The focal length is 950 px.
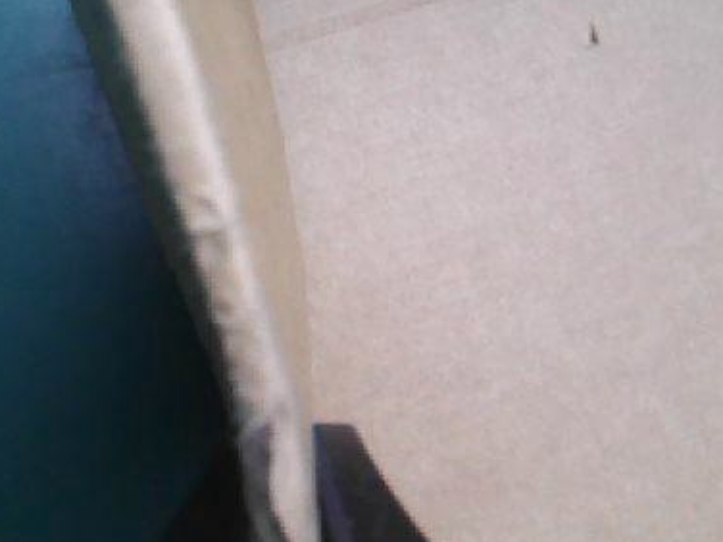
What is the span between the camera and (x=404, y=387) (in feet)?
0.631

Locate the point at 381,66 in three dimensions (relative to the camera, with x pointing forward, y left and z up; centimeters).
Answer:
(18.7, -0.4, 4.1)

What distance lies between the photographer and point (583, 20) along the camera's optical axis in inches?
7.66

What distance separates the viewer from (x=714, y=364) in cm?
20.4

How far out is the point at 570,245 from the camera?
0.197 meters

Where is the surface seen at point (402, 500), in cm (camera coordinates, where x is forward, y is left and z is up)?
(19.4, -0.8, -4.6)

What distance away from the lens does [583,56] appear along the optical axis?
7.68 inches

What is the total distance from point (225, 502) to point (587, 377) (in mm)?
120

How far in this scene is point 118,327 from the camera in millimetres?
181

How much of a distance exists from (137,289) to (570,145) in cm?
9.1

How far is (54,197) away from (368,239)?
0.061 meters

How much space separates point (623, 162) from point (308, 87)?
0.066 m

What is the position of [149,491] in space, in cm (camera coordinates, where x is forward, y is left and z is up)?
(18.4, 4.1, -4.3)

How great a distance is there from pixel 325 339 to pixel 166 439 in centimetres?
3.7

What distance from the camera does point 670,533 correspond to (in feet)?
0.675

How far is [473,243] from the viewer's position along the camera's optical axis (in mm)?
193

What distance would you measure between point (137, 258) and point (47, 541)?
0.057 metres

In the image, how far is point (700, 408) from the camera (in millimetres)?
204
